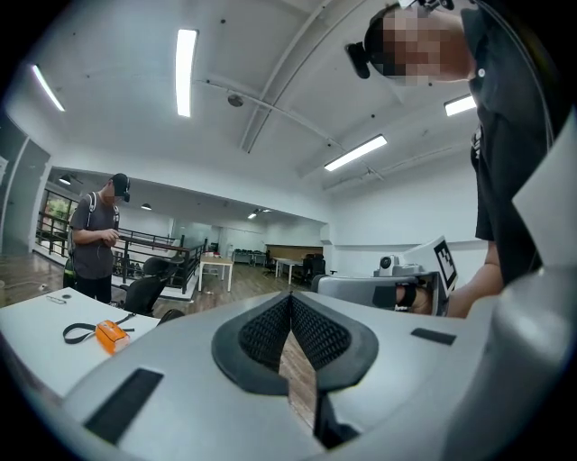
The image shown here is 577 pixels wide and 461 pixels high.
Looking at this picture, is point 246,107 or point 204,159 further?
point 204,159

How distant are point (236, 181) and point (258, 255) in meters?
4.625

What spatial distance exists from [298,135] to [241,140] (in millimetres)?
1349

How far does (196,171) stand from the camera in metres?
2.378

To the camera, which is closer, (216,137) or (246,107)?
(246,107)

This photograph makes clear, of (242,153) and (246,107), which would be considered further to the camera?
(242,153)

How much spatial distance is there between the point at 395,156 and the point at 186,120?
462.2cm

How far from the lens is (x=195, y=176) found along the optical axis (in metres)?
2.362

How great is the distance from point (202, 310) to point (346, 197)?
4425 millimetres

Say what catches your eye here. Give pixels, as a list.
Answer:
- person (95, 239)

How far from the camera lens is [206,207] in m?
5.459

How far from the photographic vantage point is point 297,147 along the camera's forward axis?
2797mm

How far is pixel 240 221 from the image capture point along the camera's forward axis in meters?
6.106

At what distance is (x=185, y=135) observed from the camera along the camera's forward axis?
7.327 ft

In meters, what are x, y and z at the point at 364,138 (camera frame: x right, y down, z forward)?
(1.471, -1.739, 2.163)

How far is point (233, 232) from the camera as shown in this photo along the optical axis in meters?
6.081

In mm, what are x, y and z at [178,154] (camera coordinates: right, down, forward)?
(-2350, -1538, 2175)

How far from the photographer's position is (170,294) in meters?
1.904
